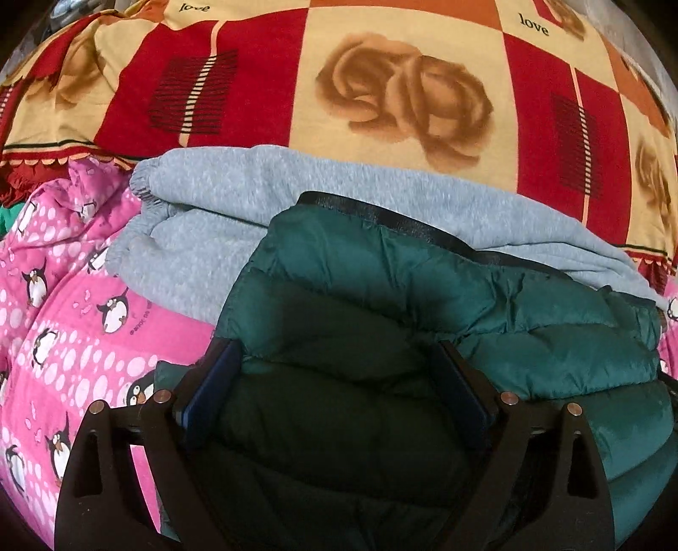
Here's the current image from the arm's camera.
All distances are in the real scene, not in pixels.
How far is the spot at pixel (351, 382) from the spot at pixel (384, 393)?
about 1.5 centimetres
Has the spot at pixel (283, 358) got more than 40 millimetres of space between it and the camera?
yes
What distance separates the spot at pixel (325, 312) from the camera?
about 11.6 centimetres
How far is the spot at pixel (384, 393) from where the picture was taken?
about 9.9 centimetres
